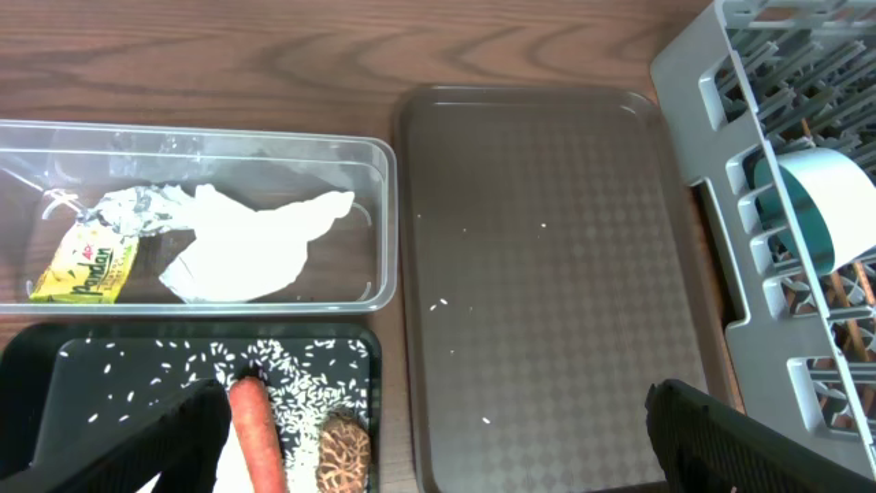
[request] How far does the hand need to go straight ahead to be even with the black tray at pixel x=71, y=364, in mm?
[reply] about 203mm
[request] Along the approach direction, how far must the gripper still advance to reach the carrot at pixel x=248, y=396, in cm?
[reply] about 18.3cm
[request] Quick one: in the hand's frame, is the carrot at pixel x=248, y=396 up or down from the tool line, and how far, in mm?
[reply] down by 180mm
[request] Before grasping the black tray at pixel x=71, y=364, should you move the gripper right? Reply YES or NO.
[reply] NO
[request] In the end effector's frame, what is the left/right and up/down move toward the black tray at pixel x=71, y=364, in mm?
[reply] left by 296mm, down by 168mm
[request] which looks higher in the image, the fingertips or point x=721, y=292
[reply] point x=721, y=292
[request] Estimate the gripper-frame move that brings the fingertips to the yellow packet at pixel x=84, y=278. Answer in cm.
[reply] left by 26.5cm, down by 9.3cm, forward by 21.1cm
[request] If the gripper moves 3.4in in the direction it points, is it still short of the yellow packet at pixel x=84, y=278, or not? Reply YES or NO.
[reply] YES
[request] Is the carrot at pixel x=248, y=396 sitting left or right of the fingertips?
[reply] left
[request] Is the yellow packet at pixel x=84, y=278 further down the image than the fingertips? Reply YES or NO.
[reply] NO
